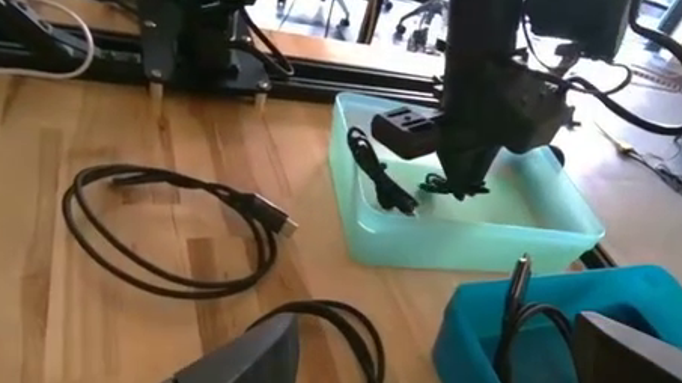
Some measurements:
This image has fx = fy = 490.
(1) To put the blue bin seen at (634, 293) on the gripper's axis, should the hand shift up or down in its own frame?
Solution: In the tool frame, the vertical direction toward the blue bin seen at (634, 293) is down.
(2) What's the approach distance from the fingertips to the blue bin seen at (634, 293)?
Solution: That'd be 33.9 cm.
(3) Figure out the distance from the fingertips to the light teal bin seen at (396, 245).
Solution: Around 30.8 cm, I'd say.
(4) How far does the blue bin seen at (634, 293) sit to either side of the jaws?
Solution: 22.2 cm to the right, approximately.
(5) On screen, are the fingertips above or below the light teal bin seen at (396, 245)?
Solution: The fingertips appear below the light teal bin seen at (396, 245) in the photo.
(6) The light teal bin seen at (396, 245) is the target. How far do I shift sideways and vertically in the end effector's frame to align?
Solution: Move the gripper 1.2 cm to the left and 8.8 cm down.
